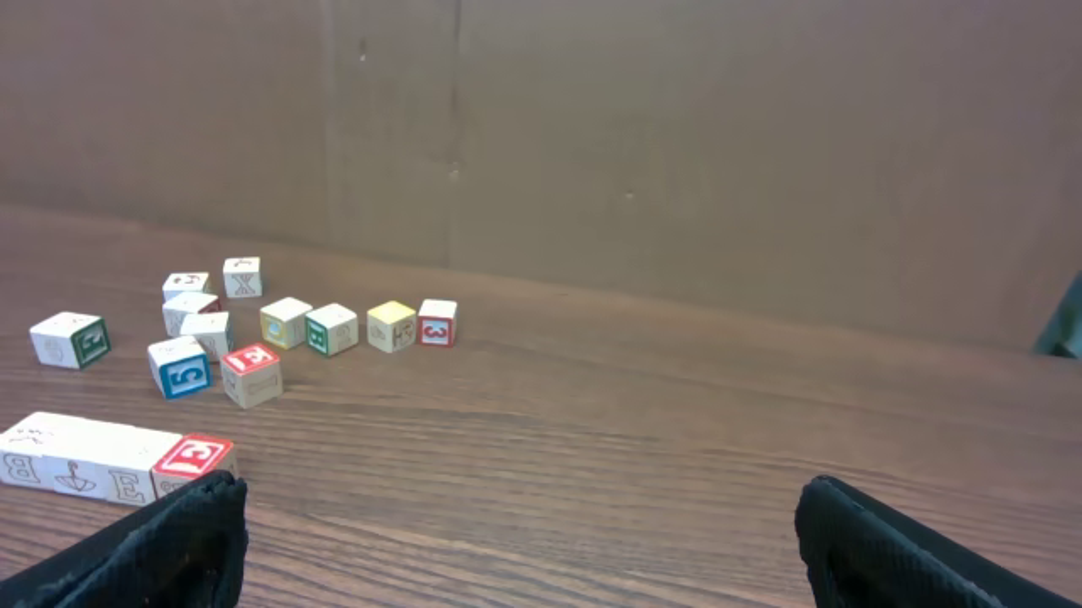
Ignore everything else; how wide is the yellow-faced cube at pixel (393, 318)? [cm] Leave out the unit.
4.0
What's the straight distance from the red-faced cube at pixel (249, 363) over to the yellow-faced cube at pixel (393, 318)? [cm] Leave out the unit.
11.6
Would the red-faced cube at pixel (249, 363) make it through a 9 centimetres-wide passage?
yes
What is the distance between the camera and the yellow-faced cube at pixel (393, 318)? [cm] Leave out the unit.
45.8
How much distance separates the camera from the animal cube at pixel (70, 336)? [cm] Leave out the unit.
39.0
